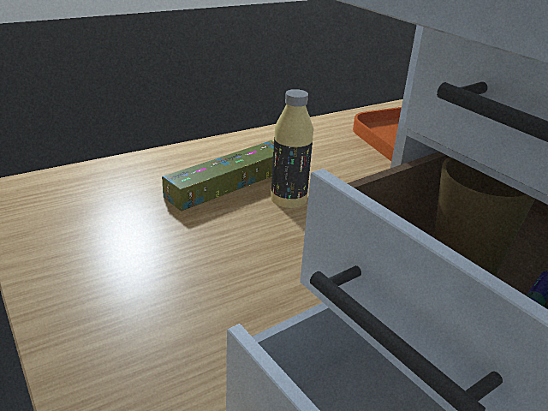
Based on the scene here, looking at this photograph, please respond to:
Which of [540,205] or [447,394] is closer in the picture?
[447,394]

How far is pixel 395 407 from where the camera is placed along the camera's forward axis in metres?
0.50

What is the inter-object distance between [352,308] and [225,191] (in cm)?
49.3

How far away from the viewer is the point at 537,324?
28.0cm

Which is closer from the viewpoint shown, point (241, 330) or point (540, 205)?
point (241, 330)

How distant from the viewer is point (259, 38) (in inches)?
181.61

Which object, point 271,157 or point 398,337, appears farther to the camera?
point 271,157

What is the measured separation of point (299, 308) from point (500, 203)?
0.939 ft

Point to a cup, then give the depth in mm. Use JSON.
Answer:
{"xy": [479, 214], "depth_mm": 405}

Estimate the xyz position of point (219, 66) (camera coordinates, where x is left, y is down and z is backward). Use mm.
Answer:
(388, -992, -3926)

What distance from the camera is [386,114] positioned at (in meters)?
1.08

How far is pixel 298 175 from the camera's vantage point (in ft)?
2.54

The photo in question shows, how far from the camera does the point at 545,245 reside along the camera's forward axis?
51.8 cm

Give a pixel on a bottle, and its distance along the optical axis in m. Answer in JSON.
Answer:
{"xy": [292, 151], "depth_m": 0.751}

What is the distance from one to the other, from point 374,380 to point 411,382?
0.04 metres

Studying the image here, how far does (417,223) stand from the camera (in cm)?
50.5

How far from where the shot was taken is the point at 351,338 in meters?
0.53

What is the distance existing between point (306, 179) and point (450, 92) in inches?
17.27

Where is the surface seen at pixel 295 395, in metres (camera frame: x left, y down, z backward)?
(-0.015, 0.129, -0.375)
